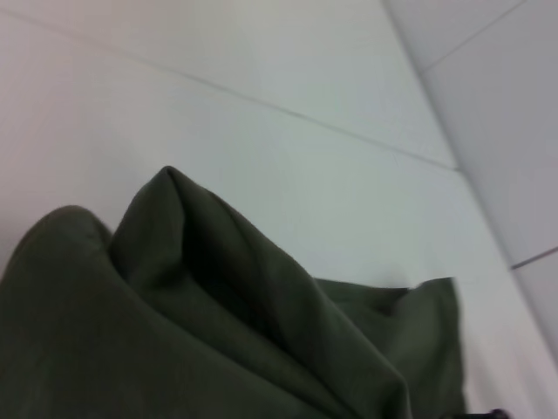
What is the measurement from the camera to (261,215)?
0.412m

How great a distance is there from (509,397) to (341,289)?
299mm

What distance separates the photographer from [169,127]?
1.246ft

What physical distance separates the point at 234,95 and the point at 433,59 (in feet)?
1.901

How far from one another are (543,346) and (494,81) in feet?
1.357

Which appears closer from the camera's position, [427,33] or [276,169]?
[276,169]

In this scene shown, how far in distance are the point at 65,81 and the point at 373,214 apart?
0.339 m

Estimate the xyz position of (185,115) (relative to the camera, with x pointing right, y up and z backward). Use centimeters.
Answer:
(-6.6, 7.3, -40.0)

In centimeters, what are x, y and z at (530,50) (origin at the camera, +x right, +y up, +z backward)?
(39.7, 25.1, -82.8)

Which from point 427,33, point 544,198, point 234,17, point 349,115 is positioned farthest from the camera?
point 427,33

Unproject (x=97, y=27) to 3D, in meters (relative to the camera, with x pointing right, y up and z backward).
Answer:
(-0.122, 0.129, -0.373)

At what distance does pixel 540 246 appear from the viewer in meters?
0.804

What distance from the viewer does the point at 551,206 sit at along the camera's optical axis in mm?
797

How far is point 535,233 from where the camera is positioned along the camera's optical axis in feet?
2.654

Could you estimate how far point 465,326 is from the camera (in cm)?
59.6

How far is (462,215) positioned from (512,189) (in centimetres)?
11.5

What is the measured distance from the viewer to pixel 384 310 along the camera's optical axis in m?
0.474

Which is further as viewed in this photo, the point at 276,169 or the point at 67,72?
the point at 276,169

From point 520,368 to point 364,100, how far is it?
1.286ft

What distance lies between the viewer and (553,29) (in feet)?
2.652

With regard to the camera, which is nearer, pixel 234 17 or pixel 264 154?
pixel 264 154

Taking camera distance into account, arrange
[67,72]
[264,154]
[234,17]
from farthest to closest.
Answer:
[234,17] > [264,154] > [67,72]

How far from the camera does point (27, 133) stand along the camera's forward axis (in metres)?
0.289
